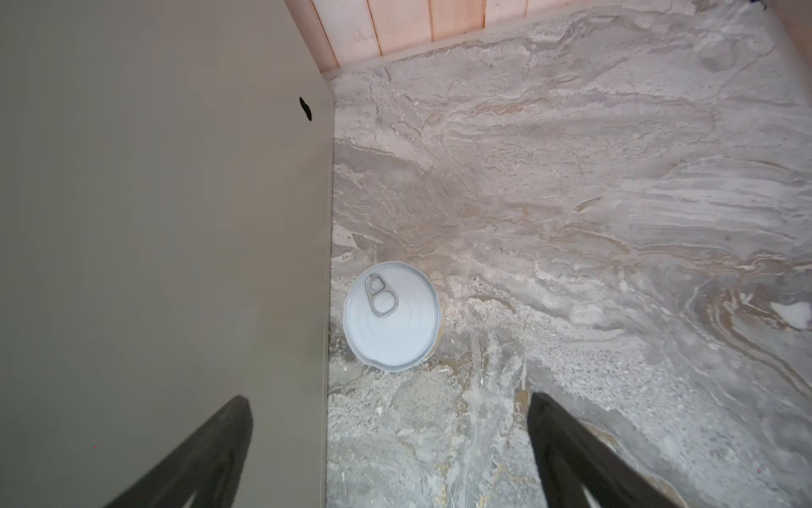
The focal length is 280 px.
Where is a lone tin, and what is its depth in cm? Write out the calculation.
Pixel: (392, 316)
Opposite edges: (342, 316), (441, 316)
Size in the image = 441 - 342 = 99 px
Real size ≈ 7.6 cm
Distance = focal length · real size / size in the image = 280 · 7.6 / 99 = 21.5 cm
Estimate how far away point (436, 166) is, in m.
0.306
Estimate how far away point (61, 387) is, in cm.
9.1
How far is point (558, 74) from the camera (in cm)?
30.1
